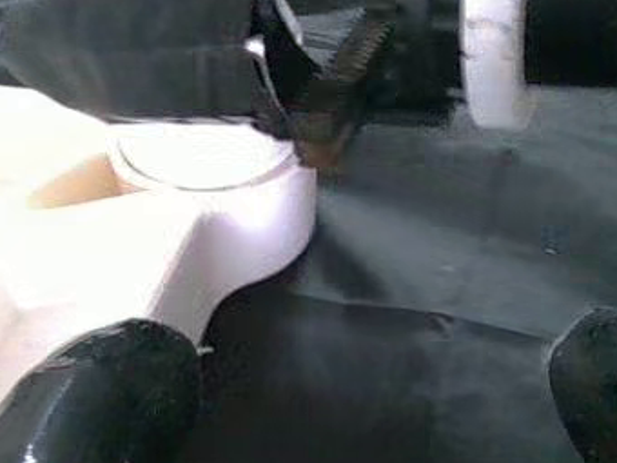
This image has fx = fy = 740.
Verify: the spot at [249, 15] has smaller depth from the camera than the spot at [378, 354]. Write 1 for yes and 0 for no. 1
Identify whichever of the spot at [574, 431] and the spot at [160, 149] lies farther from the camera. spot at [160, 149]
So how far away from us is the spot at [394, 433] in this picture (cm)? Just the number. 19.2
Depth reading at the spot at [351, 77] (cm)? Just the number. 13.7
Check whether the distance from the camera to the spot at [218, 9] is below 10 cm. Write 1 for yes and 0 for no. 0
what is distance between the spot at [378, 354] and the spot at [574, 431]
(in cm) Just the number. 12.3
